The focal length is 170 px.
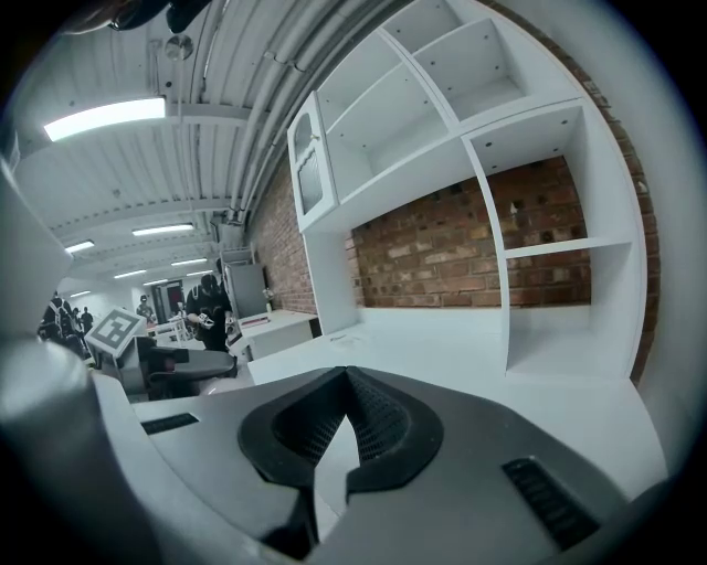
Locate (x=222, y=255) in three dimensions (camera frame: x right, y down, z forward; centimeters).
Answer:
(-227.3, -48.6, 248.4)

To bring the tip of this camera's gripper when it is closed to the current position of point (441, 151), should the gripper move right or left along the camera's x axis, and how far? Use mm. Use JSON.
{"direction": "right", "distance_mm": 209}

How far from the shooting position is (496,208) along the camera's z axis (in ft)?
1.395

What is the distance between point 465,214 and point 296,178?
752 mm

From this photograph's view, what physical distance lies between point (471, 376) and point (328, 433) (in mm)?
369

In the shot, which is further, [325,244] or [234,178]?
[234,178]

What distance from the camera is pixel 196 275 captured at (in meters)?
3.623

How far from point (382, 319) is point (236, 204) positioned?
2917 mm

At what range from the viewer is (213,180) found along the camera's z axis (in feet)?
6.309

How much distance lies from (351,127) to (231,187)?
288.6 centimetres

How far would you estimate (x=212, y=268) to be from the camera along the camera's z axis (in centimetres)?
388.4

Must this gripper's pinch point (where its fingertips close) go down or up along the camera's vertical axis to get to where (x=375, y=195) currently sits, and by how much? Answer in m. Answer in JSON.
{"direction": "up", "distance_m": 0.337}

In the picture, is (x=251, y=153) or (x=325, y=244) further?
(x=251, y=153)

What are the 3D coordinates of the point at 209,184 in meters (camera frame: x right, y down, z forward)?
(-2.315, -1.597, 1.978)

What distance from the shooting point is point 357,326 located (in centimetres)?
84.9

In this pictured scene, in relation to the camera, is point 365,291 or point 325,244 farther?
point 365,291

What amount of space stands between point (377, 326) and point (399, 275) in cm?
26.6

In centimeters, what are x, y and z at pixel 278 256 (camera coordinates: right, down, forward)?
(-89.8, -32.6, 193.8)

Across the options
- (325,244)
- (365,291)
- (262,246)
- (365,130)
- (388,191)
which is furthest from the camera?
(262,246)

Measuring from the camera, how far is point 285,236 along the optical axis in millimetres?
1708

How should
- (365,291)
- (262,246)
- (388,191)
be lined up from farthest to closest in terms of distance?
(262,246) → (365,291) → (388,191)

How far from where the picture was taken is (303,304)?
5.348 feet

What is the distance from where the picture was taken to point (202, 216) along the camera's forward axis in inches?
105.31

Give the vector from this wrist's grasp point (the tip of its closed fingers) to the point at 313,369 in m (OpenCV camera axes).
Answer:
(-0.115, 0.217, 0.376)

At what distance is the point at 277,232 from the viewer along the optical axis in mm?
1864

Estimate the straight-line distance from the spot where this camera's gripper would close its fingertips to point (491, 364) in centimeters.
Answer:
41.5

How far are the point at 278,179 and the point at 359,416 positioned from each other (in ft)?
7.290
